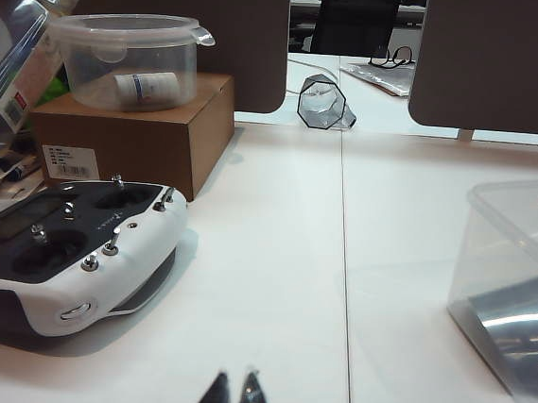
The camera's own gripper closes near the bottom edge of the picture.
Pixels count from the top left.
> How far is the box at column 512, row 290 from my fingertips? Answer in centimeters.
25.6
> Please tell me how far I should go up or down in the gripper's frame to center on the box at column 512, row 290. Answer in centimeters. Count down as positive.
10.4
